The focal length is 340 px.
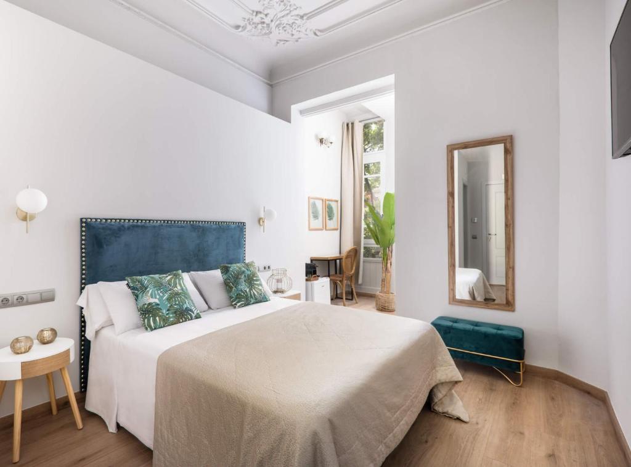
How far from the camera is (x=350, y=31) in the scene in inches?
145

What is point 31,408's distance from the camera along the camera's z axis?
2201 millimetres

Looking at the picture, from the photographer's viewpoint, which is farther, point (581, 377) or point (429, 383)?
point (581, 377)

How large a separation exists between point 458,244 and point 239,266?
206 centimetres

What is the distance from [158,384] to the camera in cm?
173

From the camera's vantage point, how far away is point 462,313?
3.22 m

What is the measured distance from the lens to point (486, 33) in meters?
3.05

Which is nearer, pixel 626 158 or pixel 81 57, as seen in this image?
pixel 626 158

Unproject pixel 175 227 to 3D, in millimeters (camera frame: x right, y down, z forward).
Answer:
(-1251, -55, 3010)

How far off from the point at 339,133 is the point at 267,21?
2.90 meters

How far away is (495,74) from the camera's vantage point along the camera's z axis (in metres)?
3.01

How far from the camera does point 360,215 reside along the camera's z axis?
625cm

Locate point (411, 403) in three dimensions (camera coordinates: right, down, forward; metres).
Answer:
(0.51, 0.91, 1.81)

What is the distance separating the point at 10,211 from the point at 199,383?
1.72 metres

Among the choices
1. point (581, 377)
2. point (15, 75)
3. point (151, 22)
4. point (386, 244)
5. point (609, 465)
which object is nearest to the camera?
point (609, 465)

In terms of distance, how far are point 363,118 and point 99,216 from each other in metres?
4.89

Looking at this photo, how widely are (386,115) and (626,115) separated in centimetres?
442

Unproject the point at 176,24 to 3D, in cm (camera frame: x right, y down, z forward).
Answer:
(-138, -206, 334)

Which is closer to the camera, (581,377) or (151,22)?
(581,377)

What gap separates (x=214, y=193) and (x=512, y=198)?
2.78m

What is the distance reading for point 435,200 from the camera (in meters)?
3.34

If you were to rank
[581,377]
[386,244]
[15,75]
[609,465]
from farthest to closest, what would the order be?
[386,244] → [581,377] → [15,75] → [609,465]

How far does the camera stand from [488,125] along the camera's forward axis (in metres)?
3.05
